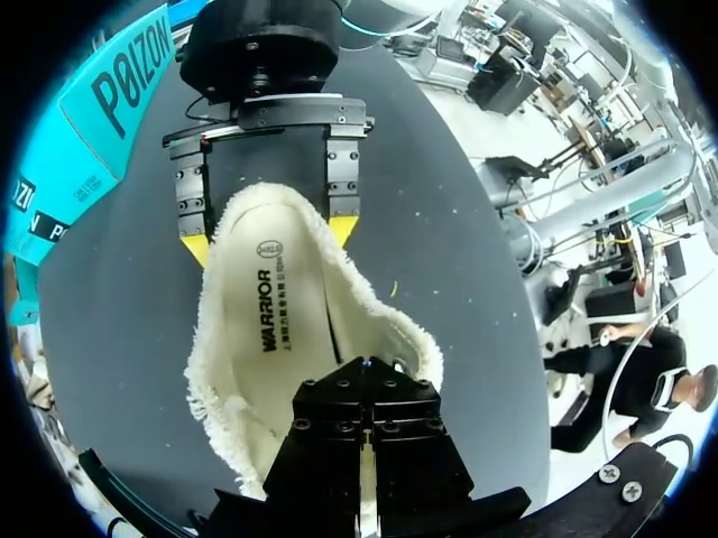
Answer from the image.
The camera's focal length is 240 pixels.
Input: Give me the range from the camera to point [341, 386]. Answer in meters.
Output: 0.083 meters
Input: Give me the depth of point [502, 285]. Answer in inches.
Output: 8.5 inches
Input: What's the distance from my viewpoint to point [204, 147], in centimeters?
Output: 10.6 centimeters
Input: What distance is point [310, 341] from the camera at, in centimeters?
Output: 13.7 centimeters
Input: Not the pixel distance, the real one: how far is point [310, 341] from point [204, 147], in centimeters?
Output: 14.0 centimeters
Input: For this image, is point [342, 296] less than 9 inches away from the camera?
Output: Yes
